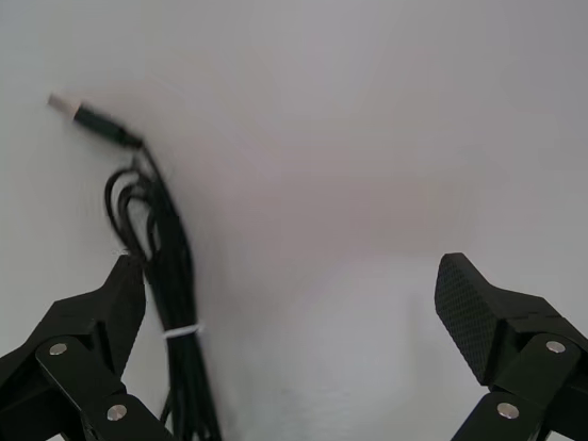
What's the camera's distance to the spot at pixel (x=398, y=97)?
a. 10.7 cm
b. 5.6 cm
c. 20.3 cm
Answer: c
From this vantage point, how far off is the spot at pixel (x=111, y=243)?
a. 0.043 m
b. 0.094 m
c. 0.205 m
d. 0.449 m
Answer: c
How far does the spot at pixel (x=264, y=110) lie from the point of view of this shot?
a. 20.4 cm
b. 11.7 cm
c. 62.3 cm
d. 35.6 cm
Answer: a
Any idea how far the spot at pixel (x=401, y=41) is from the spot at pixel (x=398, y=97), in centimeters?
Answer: 2.4 cm
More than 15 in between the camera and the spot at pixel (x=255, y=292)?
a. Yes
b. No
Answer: b
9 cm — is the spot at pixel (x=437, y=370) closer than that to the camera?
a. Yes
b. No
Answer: b
